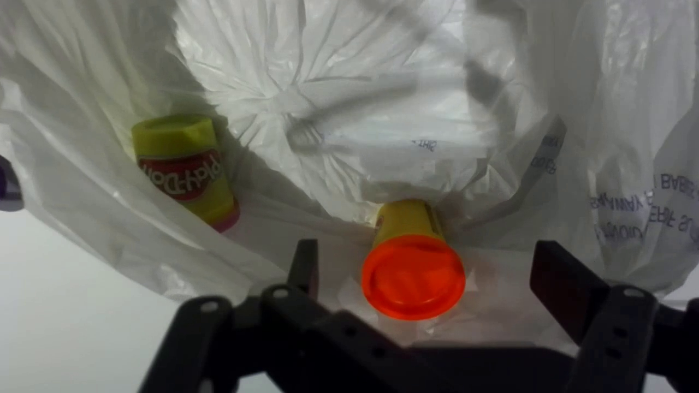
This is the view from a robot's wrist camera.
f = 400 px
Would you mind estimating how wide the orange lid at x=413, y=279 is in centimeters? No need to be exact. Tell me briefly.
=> That'd be about 5 cm.
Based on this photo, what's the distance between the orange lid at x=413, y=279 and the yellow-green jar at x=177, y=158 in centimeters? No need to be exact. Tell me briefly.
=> Around 13 cm, point to point.
